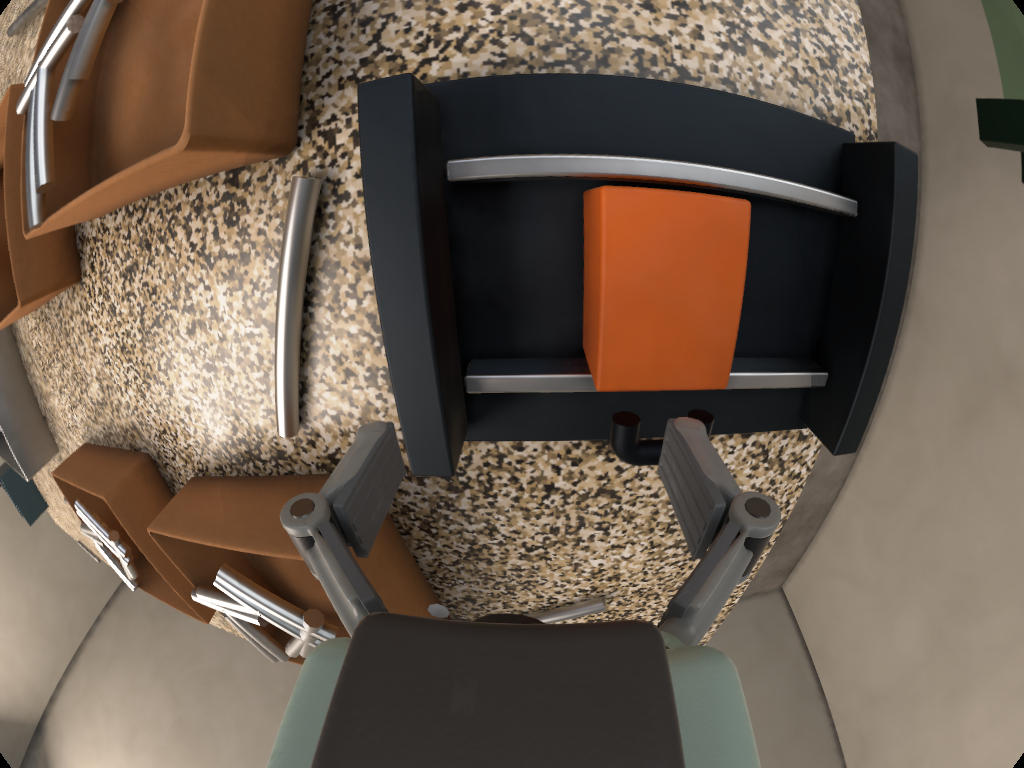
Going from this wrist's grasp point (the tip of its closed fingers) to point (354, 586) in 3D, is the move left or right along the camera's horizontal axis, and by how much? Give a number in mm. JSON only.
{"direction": "left", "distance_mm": 41}

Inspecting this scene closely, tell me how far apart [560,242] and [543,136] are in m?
0.052

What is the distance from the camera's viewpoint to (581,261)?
175 mm

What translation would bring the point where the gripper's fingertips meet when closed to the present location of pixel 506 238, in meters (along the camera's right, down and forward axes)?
(-0.009, -0.092, 0.038)

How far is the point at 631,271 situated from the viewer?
5.04 inches

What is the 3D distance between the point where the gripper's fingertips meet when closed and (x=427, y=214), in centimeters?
9.7

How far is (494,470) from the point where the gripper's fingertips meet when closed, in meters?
0.138

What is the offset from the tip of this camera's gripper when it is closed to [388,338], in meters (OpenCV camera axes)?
(-0.057, -0.042, 0.016)

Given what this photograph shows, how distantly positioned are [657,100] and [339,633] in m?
0.572

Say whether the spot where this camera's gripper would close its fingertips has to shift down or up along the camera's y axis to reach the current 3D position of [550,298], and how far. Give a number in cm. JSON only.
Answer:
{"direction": "up", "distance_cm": 6.5}

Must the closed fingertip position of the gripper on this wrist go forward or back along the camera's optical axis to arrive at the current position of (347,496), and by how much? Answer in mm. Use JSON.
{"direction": "back", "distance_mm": 38}

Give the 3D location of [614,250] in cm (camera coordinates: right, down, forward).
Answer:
(3.6, -4.7, 12.5)

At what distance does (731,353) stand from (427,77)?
203 mm

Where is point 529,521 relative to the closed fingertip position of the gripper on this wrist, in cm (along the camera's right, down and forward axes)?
(0.7, 8.6, 15.4)

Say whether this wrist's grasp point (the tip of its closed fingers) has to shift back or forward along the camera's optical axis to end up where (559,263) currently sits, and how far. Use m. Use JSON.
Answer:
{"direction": "forward", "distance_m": 0.042}

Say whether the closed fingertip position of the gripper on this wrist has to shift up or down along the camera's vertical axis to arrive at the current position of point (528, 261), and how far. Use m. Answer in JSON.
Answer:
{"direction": "up", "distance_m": 0.082}

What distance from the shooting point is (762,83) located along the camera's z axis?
0.446 ft

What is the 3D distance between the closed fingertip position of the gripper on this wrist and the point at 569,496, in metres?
0.156

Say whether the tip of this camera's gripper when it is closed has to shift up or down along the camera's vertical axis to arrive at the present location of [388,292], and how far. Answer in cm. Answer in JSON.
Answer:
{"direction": "up", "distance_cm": 5.9}

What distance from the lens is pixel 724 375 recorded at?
0.471ft
